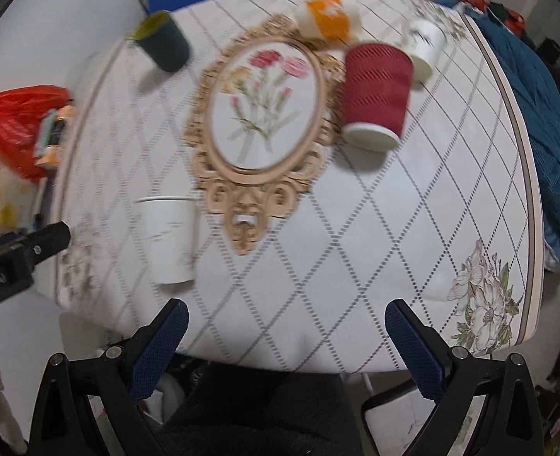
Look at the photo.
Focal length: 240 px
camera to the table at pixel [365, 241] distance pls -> 250mm
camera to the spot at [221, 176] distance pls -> 284mm
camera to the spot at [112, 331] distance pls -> 292mm
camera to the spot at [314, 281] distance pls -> 254mm
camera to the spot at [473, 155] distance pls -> 236mm
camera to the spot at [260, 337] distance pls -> 255mm
